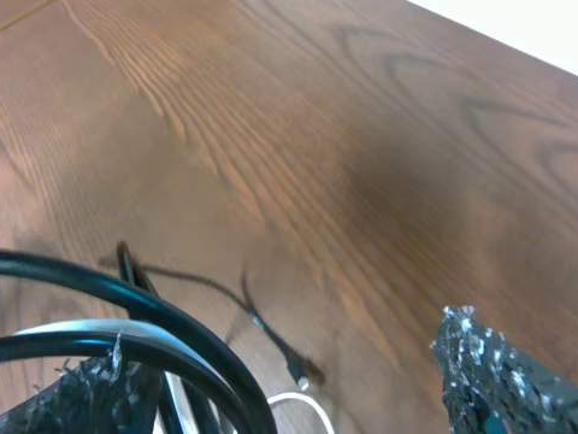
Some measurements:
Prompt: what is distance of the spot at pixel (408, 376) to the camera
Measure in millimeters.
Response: 300 millimeters

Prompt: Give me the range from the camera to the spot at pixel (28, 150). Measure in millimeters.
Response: 525 millimeters

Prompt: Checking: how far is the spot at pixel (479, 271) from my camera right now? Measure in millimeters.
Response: 328 millimeters

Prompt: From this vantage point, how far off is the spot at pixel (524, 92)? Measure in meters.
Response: 0.408 meters

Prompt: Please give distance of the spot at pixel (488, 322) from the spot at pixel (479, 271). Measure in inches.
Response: 1.7 inches

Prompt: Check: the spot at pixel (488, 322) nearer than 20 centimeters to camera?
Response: No

